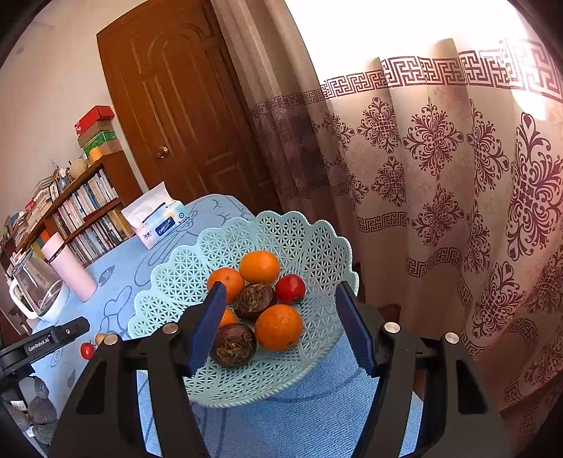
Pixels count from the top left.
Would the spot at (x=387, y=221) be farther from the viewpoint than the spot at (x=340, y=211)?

No.

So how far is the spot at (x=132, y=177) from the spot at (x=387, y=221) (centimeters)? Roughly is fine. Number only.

137

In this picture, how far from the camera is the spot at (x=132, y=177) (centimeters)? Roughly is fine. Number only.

109

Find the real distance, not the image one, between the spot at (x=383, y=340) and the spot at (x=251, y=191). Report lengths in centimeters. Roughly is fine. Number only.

132

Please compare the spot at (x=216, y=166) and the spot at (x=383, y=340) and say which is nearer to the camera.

spot at (x=383, y=340)

